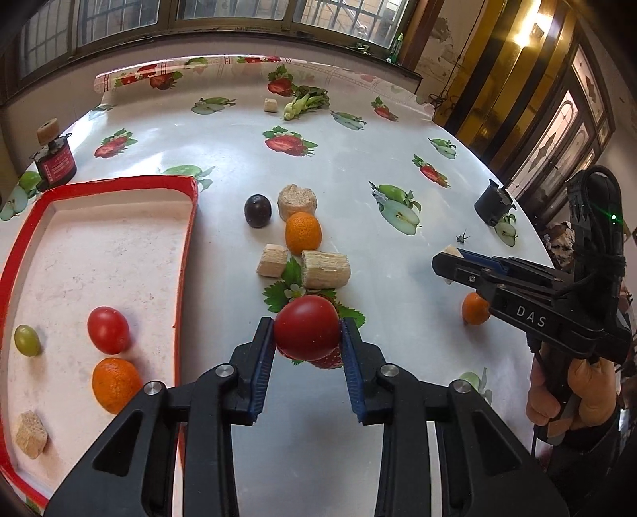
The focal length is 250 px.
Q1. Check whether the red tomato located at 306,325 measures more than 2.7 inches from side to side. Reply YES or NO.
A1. NO

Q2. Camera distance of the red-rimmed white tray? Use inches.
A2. 7.1

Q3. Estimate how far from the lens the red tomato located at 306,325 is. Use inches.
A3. 4.2

